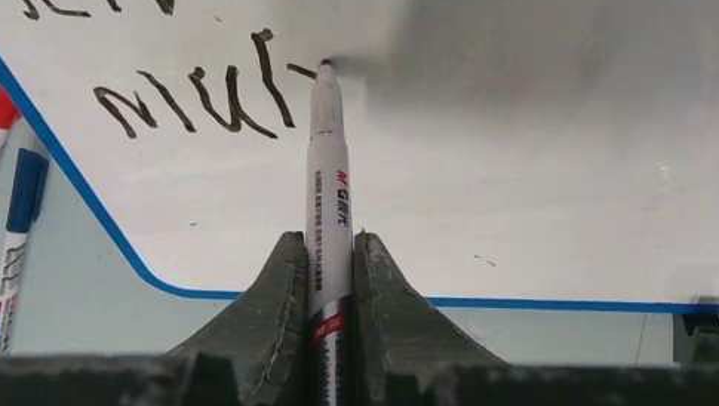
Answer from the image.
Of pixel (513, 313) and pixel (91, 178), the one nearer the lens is pixel (91, 178).
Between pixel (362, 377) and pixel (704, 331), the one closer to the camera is pixel (362, 377).
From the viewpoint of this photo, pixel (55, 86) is 18.8 cm away.
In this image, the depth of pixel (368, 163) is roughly 19.9 cm.
